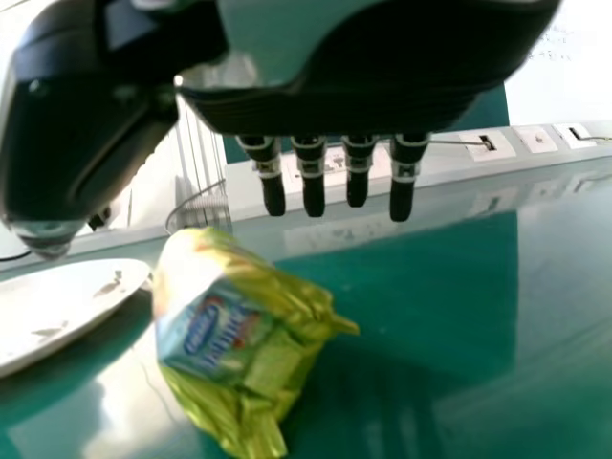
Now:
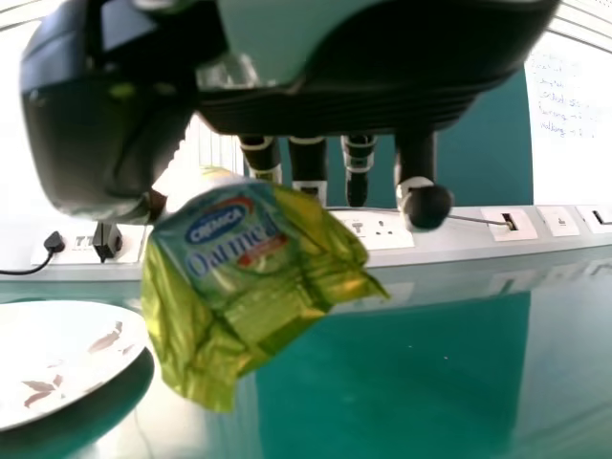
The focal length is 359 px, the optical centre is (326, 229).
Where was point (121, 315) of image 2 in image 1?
[121, 264]
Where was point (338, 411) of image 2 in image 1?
[337, 298]
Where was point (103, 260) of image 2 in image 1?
[95, 229]
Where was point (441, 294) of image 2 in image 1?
[426, 208]
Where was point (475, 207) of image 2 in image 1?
[453, 133]
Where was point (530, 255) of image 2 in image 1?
[511, 173]
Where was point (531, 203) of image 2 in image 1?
[507, 124]
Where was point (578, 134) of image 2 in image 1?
[547, 55]
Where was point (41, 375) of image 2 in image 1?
[49, 324]
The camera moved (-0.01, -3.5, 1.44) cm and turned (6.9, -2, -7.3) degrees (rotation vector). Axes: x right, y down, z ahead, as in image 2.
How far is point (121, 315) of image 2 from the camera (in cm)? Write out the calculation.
Match in image 1: (121, 264)
Lens distortion: too large to triangulate
Depth ≈ 31.3 cm
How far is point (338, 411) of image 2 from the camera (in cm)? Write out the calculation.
Match in image 1: (337, 298)
Lens distortion: too large to triangulate
Depth ≈ 18.3 cm
